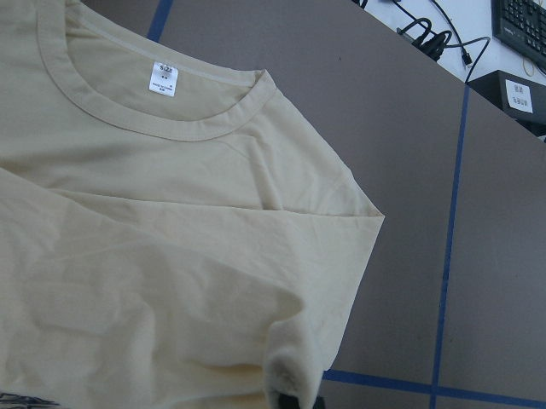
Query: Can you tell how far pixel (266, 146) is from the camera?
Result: 14.5 inches
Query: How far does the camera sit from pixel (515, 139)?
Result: 23.7 inches
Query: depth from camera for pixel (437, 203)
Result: 19.2 inches
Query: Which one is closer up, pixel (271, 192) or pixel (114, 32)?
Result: Pixel (114, 32)
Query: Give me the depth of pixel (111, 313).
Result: 10.8 inches
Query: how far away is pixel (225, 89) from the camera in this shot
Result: 14.0 inches
